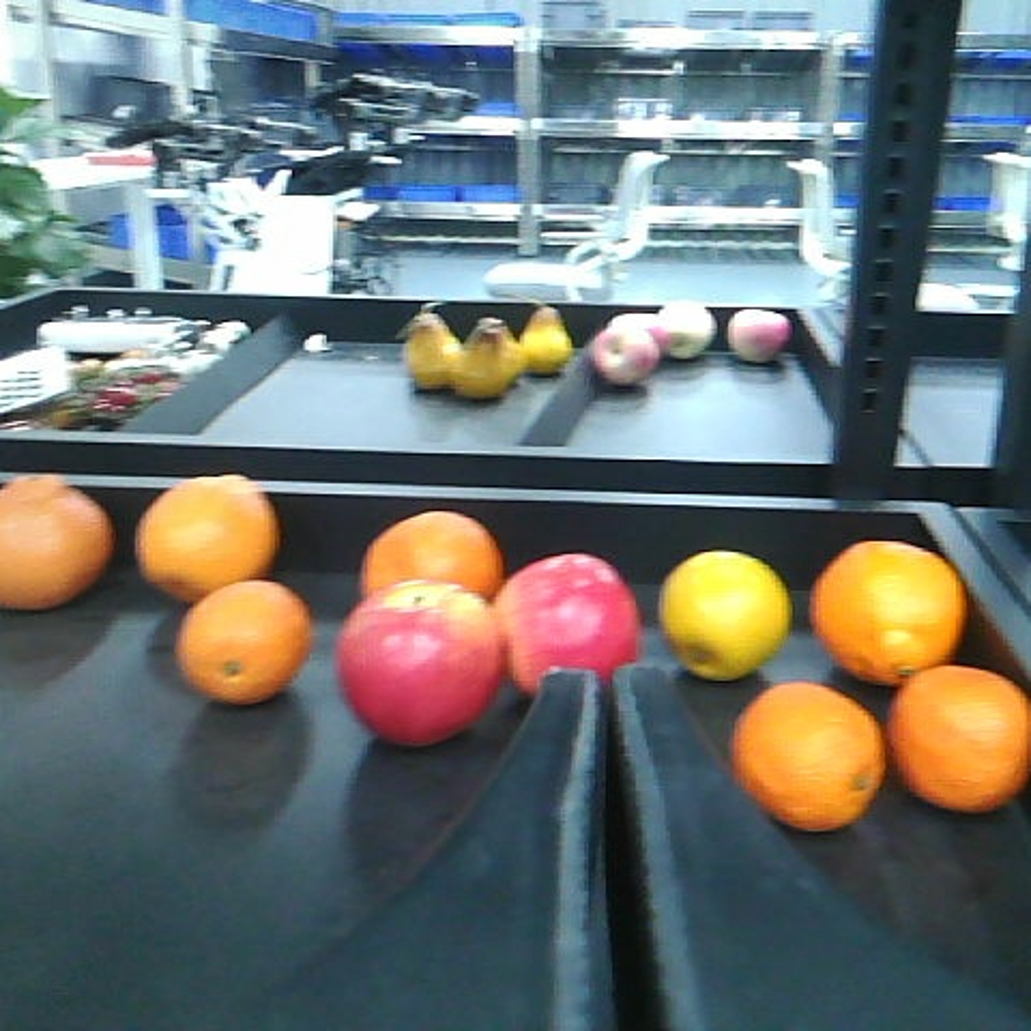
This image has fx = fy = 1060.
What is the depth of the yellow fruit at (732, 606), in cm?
69.6
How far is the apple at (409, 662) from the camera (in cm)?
60.3
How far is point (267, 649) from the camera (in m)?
0.647
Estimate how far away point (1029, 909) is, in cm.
50.9
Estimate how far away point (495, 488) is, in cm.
85.2
